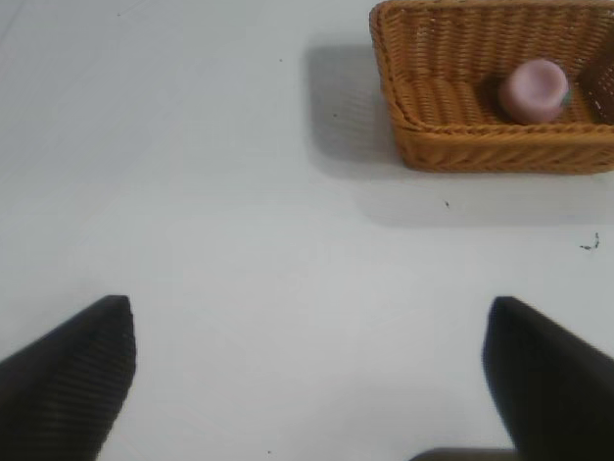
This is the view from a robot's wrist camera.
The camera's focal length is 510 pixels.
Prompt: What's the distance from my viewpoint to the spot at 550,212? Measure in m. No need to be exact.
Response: ~0.42 m

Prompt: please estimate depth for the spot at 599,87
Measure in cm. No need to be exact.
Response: ~48 cm

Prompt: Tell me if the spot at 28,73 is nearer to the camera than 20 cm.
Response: no

